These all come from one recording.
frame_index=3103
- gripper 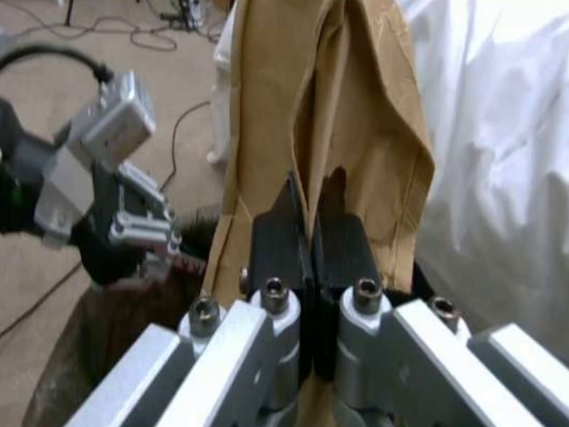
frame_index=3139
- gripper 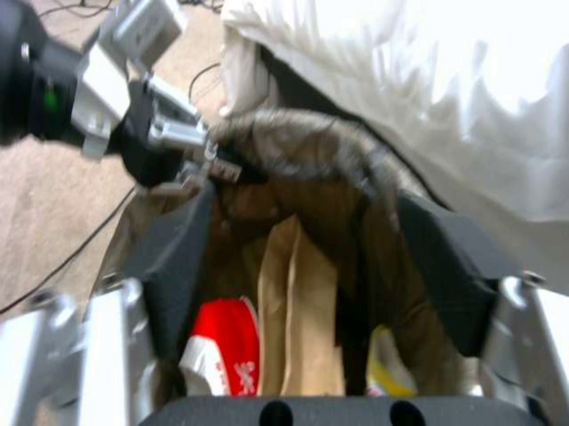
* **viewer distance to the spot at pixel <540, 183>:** 0.206 metres
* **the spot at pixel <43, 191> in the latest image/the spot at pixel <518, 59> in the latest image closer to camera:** the spot at pixel <518, 59> in the latest image
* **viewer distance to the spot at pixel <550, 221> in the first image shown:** 0.216 metres
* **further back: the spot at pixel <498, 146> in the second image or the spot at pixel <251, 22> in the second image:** the spot at pixel <251, 22> in the second image
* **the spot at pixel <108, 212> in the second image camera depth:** 0.733 metres
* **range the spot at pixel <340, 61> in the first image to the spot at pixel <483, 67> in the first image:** 0.233 metres
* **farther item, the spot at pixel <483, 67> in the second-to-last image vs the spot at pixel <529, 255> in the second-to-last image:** the spot at pixel <483, 67> in the second-to-last image
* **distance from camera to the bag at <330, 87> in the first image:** 0.109 metres
